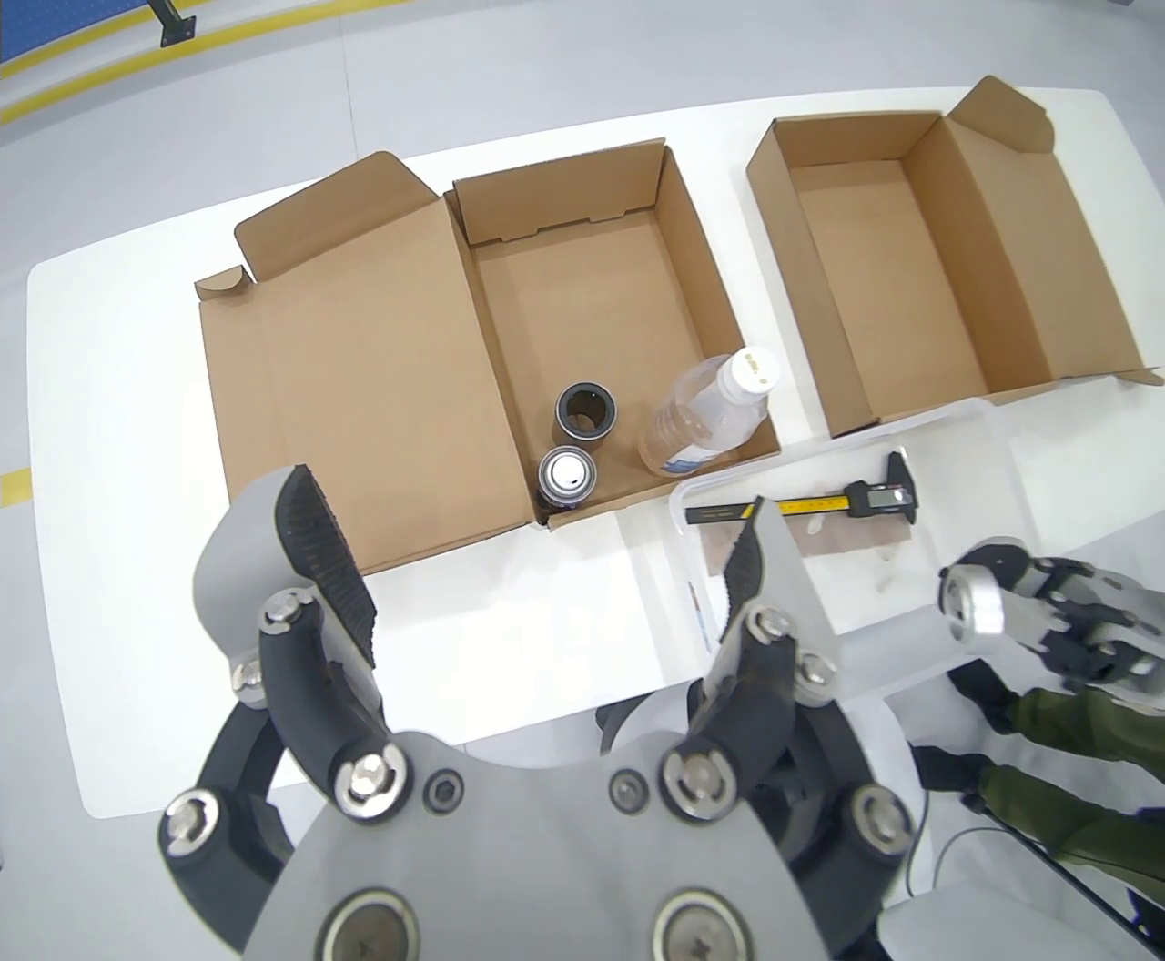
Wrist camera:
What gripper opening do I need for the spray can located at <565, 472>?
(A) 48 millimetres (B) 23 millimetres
A
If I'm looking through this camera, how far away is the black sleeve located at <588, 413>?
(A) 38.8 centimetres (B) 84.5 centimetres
A
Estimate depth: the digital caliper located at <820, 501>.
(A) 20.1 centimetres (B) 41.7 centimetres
B
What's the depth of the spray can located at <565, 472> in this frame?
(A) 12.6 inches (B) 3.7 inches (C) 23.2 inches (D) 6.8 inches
A
